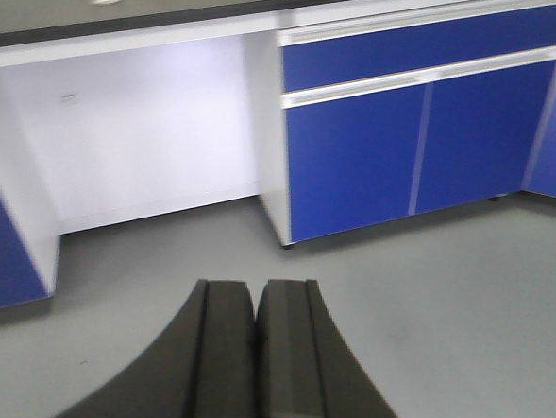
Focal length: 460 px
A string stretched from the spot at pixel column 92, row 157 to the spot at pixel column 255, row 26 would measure 698 mm.
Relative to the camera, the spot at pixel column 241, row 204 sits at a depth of 1694 mm.
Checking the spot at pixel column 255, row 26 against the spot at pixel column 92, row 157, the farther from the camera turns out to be the spot at pixel column 92, row 157.
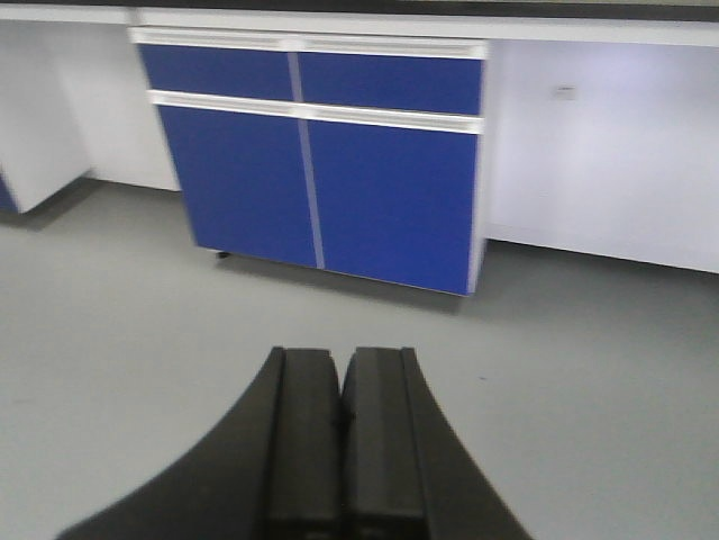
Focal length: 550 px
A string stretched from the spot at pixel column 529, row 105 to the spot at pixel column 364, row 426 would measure 1294 mm.
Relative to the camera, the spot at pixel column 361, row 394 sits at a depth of 101 mm.
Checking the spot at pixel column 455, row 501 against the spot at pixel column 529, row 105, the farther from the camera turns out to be the spot at pixel column 529, row 105.
